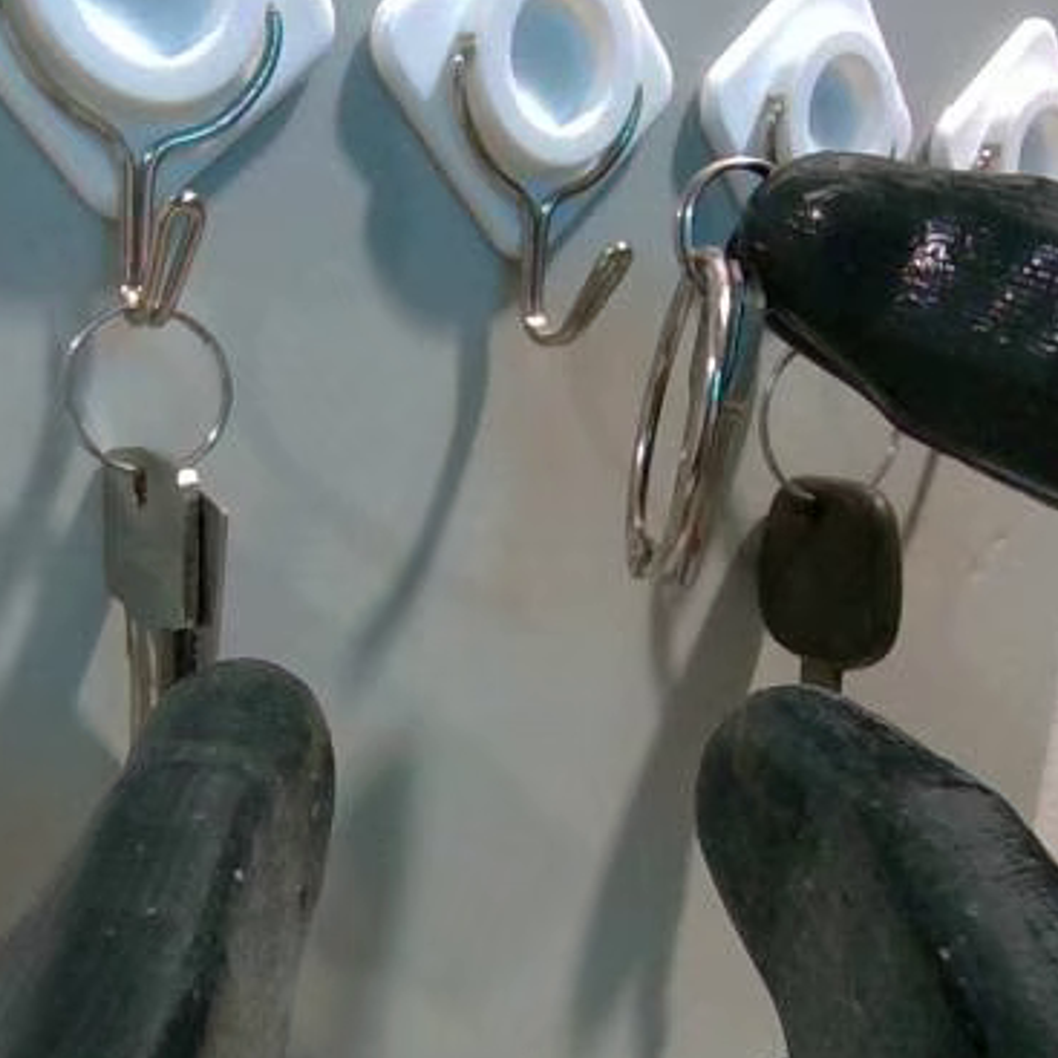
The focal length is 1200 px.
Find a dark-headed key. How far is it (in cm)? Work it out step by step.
Position in the image: (831, 560)
Edges: (759, 583), (900, 583)
Span in pixels = 900 - 759 = 141 px
Real span: about 2.3 cm
Distance = focal length * real span / span in pixels = 1200 * 2.3 / 141 = 19.6 cm
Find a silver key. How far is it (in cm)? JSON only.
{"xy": [165, 529], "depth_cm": 13.5}
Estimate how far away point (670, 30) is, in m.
0.181
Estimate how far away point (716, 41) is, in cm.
18.6
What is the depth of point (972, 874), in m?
0.070
